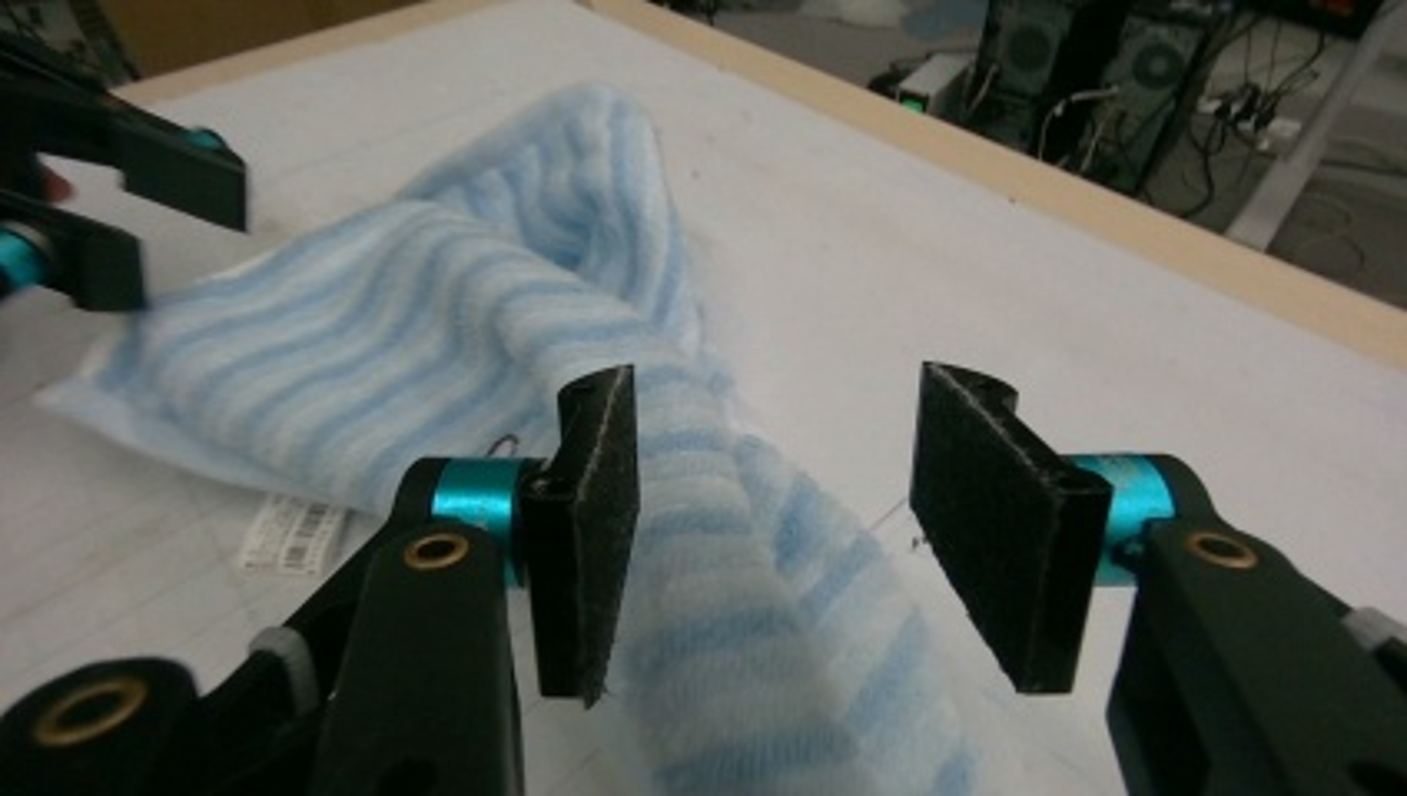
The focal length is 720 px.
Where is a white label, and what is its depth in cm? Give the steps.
Position in the image: (300, 535)
Edges: (285, 573), (301, 502)
Apparent size = sqrt((301 - 285)^2 + (573 - 502)^2) = 73 px
True size ≈ 2.2 cm
Depth = focal length * true size / apparent size = 720 * 2.2 / 73 = 21.7 cm
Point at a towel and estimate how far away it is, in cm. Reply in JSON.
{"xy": [731, 582], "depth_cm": 16.4}
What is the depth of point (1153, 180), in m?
1.473
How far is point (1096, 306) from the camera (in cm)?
27.6
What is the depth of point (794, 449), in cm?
23.2
